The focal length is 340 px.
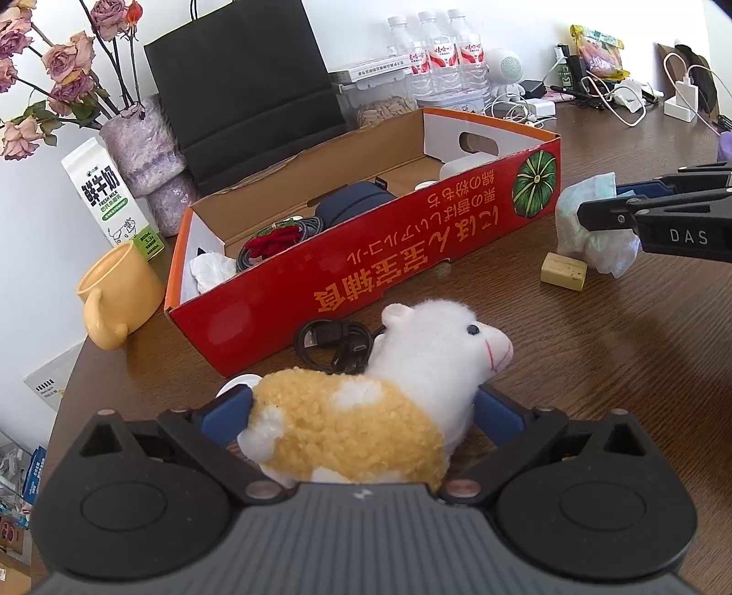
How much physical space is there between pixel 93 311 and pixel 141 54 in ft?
1.586

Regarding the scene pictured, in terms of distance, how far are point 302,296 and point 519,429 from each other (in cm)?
16.0

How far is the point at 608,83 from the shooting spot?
1.726 feet

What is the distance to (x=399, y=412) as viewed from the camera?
4.75 inches

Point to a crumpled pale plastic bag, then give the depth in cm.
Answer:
(608,249), 18.1 cm

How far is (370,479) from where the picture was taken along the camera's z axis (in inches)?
4.19

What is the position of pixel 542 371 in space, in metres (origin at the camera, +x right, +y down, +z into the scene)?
(0.101, 0.037, 0.171)

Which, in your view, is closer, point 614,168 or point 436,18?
point 614,168

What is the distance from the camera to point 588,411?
0.474 feet

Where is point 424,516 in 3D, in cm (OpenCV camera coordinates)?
(1.1, 3.7, 5.1)

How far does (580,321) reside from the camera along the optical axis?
0.186 m

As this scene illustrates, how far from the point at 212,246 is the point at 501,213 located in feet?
0.984

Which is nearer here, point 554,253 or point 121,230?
point 554,253

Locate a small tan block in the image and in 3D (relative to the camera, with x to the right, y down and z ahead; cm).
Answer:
(564, 271), at (13.6, -2.3, 20.3)

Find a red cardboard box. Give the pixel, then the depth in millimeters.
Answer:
(366, 270), 228 millimeters

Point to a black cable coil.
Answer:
(334, 343)

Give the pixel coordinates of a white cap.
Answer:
(238, 382)

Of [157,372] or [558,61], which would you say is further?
[558,61]

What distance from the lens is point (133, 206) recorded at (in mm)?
439

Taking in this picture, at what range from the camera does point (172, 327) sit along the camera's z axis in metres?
0.313

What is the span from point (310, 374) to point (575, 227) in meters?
0.193

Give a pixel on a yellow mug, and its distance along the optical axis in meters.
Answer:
(115, 293), 0.299 meters

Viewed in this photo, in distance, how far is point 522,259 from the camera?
0.241 metres
